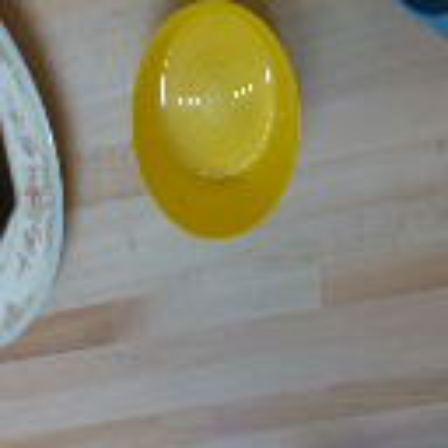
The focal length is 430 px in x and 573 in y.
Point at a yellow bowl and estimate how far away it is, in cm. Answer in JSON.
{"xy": [218, 106], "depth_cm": 34.2}
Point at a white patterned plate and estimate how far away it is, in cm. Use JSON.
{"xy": [33, 243], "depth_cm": 37.7}
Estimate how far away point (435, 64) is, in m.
0.33
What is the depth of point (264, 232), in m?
0.38
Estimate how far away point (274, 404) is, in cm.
44.1
